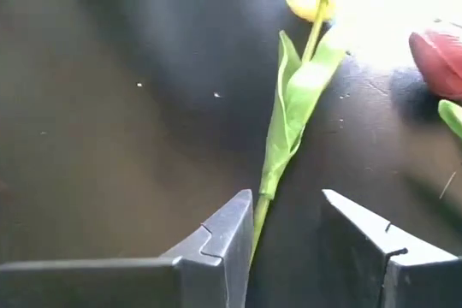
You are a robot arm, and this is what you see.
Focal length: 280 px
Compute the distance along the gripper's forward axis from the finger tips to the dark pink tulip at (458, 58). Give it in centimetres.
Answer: 3.6 centimetres
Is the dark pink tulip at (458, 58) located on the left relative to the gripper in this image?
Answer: Nope
